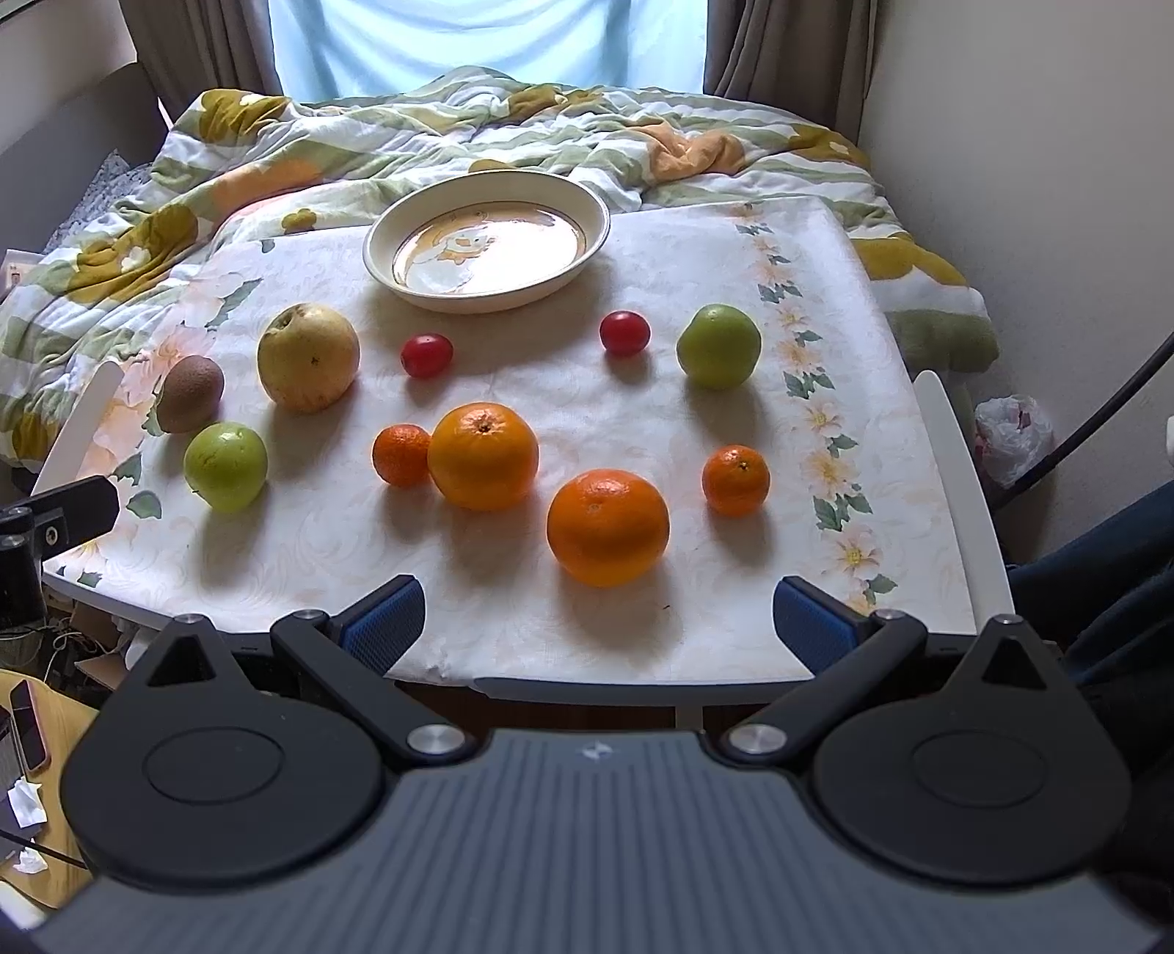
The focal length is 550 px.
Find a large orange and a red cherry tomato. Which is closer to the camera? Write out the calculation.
Large orange: pixel (609, 518), depth ≈ 23.9 cm
Red cherry tomato: pixel (425, 356), depth ≈ 33.0 cm
Compare the depths: 23.9 < 33.0
Answer: large orange
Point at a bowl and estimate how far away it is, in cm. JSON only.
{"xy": [495, 240], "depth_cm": 42.3}
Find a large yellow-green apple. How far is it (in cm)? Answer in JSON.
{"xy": [307, 352], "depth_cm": 29.2}
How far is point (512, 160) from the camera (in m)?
0.90
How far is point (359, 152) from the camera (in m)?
0.86
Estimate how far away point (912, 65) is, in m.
0.81
